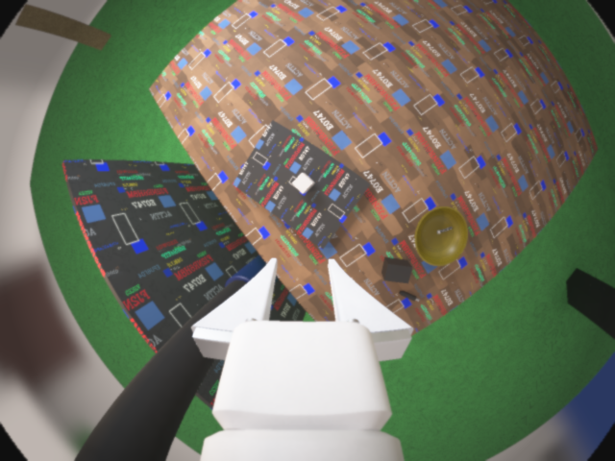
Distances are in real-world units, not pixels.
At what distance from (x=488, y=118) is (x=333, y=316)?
21.67 inches

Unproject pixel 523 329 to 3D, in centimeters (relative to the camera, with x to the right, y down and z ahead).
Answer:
(153.8, 70.9, 96.2)

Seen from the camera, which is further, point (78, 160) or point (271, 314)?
point (271, 314)

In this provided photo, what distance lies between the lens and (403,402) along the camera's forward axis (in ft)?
4.042

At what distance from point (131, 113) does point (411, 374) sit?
2724mm

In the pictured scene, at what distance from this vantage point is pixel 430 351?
1.112 metres

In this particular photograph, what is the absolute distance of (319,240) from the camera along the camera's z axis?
0.424m

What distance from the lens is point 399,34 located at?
12.57 inches

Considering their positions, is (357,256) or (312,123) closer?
(312,123)

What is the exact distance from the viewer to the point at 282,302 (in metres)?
0.979

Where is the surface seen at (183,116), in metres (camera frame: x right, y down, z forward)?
(-0.301, -0.275, 0.439)

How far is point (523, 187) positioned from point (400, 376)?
54.04 inches

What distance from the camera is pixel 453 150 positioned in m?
0.356

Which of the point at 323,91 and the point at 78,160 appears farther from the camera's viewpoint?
the point at 78,160

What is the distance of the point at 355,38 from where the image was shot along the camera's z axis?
0.341m

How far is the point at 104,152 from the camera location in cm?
128.6

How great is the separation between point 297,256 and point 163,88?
567 millimetres
